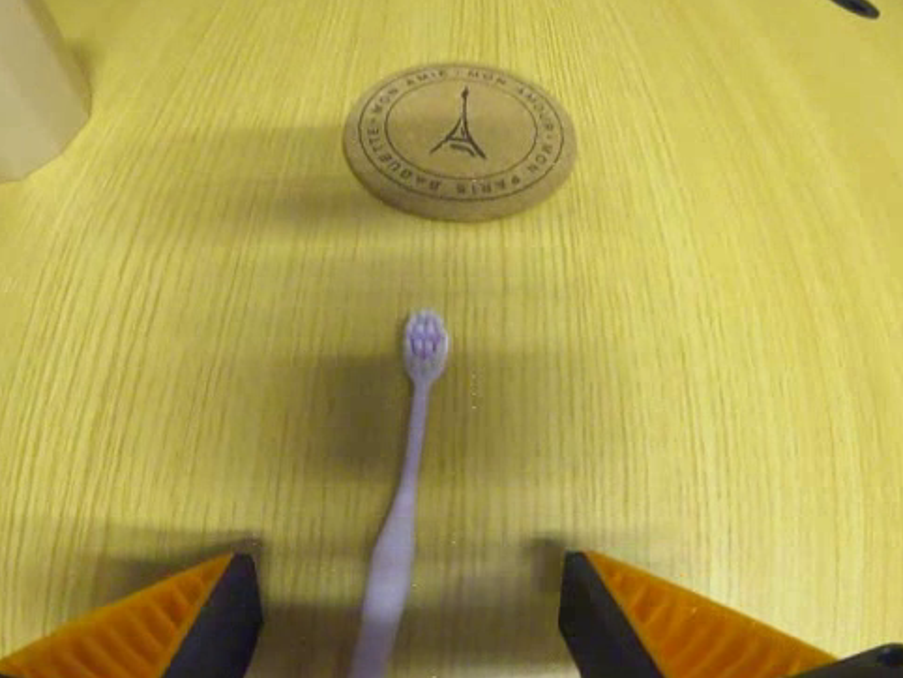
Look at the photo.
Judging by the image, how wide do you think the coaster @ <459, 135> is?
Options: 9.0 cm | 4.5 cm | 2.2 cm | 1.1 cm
9.0 cm
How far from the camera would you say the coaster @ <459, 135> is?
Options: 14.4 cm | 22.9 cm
22.9 cm
